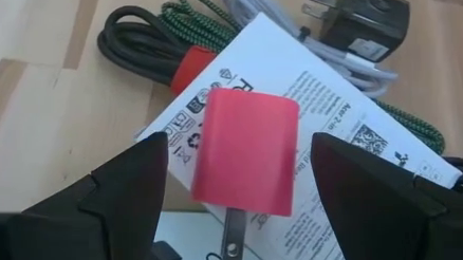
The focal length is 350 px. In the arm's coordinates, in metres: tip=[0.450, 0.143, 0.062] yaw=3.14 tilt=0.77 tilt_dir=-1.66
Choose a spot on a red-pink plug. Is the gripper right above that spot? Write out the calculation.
Red-pink plug: at (243, 152)
Where the gripper would land: (241, 144)
Offset right in the image: about 0.001 m
Offset up in the image: about -0.003 m
Image right, in the arm's axes = (cos(yaw), sin(yaw)) = (cos(3.14), sin(3.14)) = (-1.000, 0.002)
Image up, in the arm's axes = (-sin(yaw), cos(yaw)) = (-0.002, -1.000)
Move = offset right * image right + offset up * image up = 0.001 * (-1.000, 0.002) + (-0.003) * (-0.002, -1.000) = (-0.001, 0.003) m
Target = tip + move = (0.450, 0.143) + (-0.001, 0.003) = (0.449, 0.146) m
Length of the move = sqrt((-0.001)^2 + 0.003^2) = 0.003 m
Lined up (within 0.02 m)? 0.003 < 0.02, so yes
